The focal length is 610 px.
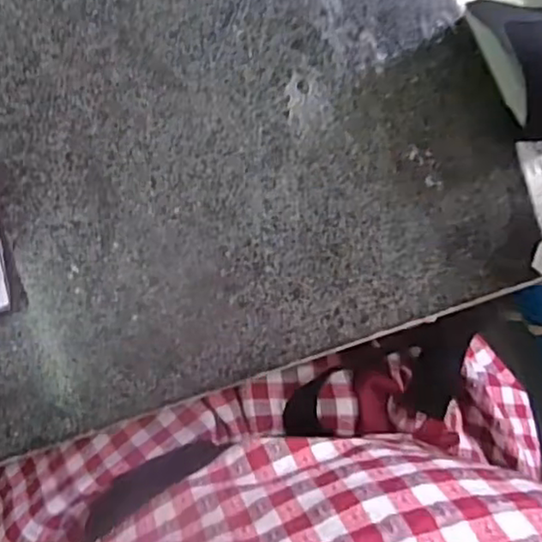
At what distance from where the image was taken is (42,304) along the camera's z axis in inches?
12.56

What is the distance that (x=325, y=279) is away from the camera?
335 millimetres

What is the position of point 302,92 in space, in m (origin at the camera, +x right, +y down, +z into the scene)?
(0.016, -0.095, 0.317)

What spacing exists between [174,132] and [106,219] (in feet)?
0.20

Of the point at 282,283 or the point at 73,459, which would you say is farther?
the point at 73,459

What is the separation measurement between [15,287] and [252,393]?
15.7 cm

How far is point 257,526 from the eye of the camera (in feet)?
0.81

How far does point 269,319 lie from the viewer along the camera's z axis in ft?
1.10

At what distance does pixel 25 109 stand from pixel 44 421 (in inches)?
6.62

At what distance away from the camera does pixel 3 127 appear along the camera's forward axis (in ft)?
0.99

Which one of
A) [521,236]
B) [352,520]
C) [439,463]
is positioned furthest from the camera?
[521,236]

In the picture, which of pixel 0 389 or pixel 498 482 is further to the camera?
pixel 0 389

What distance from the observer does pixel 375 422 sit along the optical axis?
15.54 inches

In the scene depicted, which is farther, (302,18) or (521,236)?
(521,236)

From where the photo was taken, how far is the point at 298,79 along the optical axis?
0.32 meters

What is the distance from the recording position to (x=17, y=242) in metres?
0.31

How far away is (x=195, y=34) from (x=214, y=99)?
1.44 inches

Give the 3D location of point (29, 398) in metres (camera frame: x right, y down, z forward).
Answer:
(-0.131, 0.067, 0.327)

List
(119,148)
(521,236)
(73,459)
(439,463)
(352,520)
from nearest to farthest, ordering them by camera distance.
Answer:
(352,520) → (439,463) → (119,148) → (521,236) → (73,459)

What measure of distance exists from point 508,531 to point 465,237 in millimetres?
152

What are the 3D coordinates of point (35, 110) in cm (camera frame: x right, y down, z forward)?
(-12.6, -8.6, 30.1)

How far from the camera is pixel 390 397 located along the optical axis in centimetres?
40.4
